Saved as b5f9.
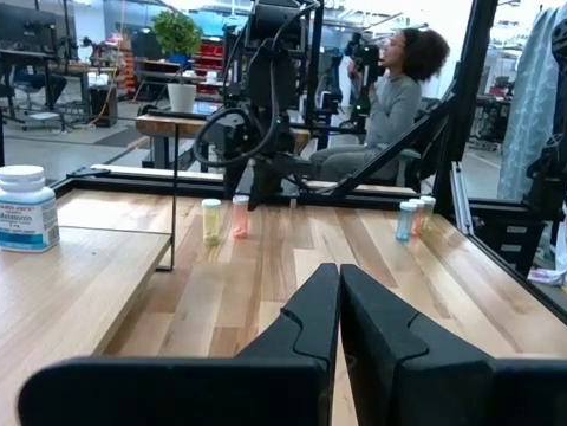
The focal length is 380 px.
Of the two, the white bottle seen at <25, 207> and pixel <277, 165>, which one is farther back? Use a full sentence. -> Checking the white bottle seen at <25, 207> against pixel <277, 165>, the farther from the camera turns out to be pixel <277, 165>.
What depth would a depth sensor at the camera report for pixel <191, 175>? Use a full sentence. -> From the lens, pixel <191, 175> is about 84.2 cm away.
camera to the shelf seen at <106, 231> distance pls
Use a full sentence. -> The distance between the camera and the shelf seen at <106, 231> comes out to 48.5 cm.
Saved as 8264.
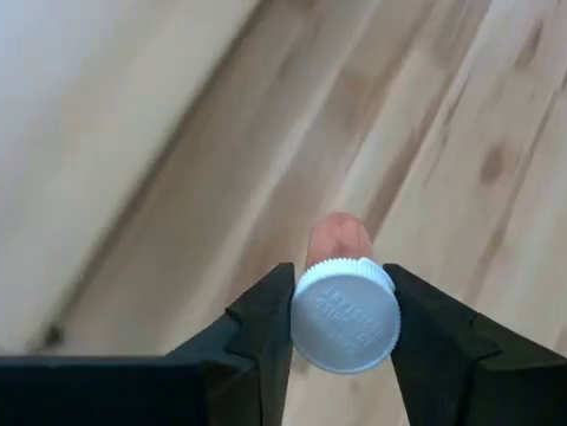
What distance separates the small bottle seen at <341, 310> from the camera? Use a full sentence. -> From where the picture was taken, the small bottle seen at <341, 310> is about 8.6 cm away.
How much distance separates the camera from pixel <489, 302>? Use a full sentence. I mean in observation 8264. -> The range from the camera to pixel <489, 302> is 31.9 cm.
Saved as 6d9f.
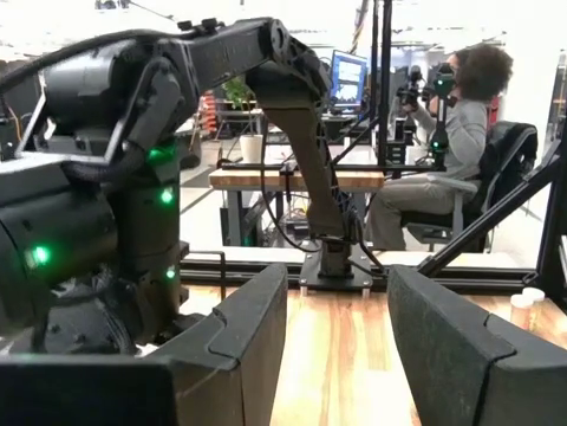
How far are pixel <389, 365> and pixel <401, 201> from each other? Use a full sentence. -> Measured point to point, pixel <389, 365> and pixel <401, 201> are 127.2 cm apart.
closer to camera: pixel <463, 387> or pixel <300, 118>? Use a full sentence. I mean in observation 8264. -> Of pixel <300, 118> and pixel <463, 387>, the one nearer the lens is pixel <463, 387>.
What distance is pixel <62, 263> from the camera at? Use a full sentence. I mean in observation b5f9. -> As far as I can tell, pixel <62, 263> is 41.1 cm from the camera.
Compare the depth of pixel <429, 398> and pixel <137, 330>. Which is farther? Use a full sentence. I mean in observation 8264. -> Checking pixel <429, 398> against pixel <137, 330>, the farther from the camera turns out to be pixel <137, 330>.
